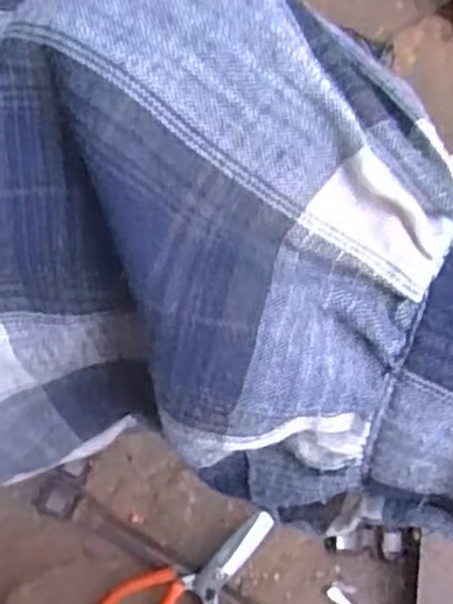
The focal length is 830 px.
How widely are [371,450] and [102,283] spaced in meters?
0.077

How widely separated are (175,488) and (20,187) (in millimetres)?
557

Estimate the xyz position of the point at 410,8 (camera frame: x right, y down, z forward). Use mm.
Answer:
(176, -281, 783)

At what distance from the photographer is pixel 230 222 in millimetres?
181

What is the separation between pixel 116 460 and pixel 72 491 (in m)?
0.045

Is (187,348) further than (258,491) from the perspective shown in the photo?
No

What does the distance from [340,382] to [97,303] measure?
6.5 cm

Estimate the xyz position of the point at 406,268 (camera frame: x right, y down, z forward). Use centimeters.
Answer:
(3.8, -0.7, 17.6)

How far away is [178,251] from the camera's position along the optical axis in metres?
0.173

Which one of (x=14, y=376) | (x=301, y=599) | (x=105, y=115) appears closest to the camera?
(x=105, y=115)

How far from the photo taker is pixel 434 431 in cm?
18.5

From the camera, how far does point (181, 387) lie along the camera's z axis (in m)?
0.182

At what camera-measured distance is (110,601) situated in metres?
0.687

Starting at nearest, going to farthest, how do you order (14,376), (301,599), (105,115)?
1. (105,115)
2. (14,376)
3. (301,599)

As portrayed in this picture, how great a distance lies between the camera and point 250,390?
6.94 inches

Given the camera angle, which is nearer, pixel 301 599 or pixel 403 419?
pixel 403 419

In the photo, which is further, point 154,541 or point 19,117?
point 154,541

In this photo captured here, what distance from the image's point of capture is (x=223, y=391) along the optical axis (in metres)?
0.179

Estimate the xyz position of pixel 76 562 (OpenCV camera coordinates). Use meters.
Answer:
(-0.124, 0.215, 0.705)

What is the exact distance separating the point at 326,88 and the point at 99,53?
0.047 m

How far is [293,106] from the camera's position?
0.175 meters

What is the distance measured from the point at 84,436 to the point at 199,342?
139 millimetres

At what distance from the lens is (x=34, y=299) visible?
0.208 m
